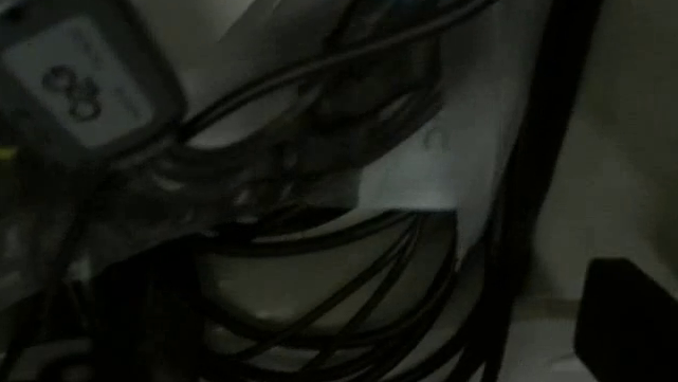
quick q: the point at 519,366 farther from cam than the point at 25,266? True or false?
True

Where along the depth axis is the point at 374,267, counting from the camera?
309 mm

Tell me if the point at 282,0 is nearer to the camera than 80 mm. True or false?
False

